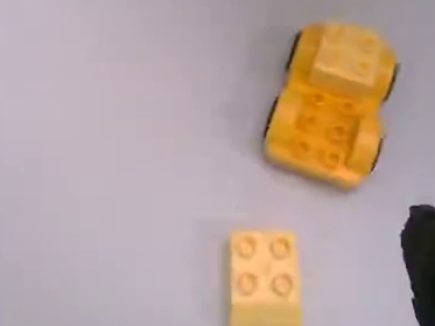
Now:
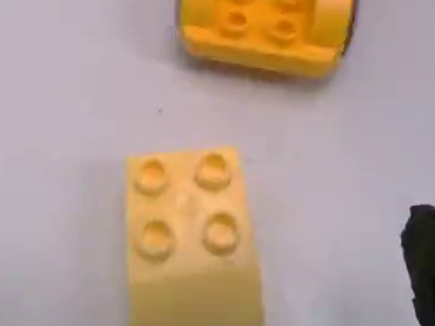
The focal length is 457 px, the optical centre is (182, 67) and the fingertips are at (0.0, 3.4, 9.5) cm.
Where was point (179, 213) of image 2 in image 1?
[260, 270]
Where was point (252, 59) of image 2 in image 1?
[309, 172]
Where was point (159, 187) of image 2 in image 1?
[250, 253]
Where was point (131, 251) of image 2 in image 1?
[232, 287]
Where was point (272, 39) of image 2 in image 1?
[324, 163]
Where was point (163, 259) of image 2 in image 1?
[250, 294]
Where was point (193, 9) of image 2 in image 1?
[276, 136]
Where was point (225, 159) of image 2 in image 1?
[289, 242]
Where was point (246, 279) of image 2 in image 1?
[295, 311]
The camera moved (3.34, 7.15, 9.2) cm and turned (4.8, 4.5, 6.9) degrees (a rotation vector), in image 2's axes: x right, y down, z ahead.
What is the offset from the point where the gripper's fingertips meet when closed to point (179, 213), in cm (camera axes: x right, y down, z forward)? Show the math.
Same point in image 1: (260, 270)
Lens distortion: small
Without the rotation = (260, 270) rotated by (-4.8, -4.5, -6.9) degrees = (253, 306)
Disparity in y = 306 - 213 = 93 px
Pixels from centre = 306 - 67 = 239 px
Depth = (focal length × move down - pixels from centre × move ahead) / disparity = (457 × 7.15 - 239 × 9.2) / 93 = (3267.55 - 2198.8) / 93 = 1068.75 / 93 = 11.5 cm
Right of the camera = (x - centre x) × depth / focal length = (179 - 182) × 11.5 / 457 = -0.1 cm
Down from the camera = (y - centre y) × depth / focal length = (213 - 67) × 11.5 / 457 = 3.7 cm
From the fingertips = (right, down, depth) - fingertips = (-0.1, 3.7, 11.5) - (0.0, 3.4, 9.5) = (-0.1, 0.3, 2.0) cm
If I closed now, would that point be between the fingertips? no
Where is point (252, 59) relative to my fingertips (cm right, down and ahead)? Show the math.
Same point in image 1: (309, 172)
Lens distortion: small
Without the rotation = (309, 172) rotated by (-4.8, -4.5, -6.9) degrees = (287, 197)
Disparity in y = 197 - 59 = 138 px
Pixels from centre = 197 - 67 = 130 px
Depth = (focal length × move down - pixels from centre × move ahead) / disparity = (457 × 7.15 - 130 × 9.2) / 138 = (3267.55 - 1196) / 138 = 2071.55 / 138 = 15.0 cm
Right of the camera = (x - centre x) × depth / focal length = (252 - 182) × 15.0 / 457 = 2.3 cm
Down from the camera = (y - centre y) × depth / focal length = (59 - 67) × 15.0 / 457 = -0.3 cm
From the fingertips = (right, down, depth) - fingertips = (2.3, -0.3, 15.0) - (0.0, 3.4, 9.5) = (2.3, -3.7, 5.5) cm
If I closed now, would that point be between the fingertips? no
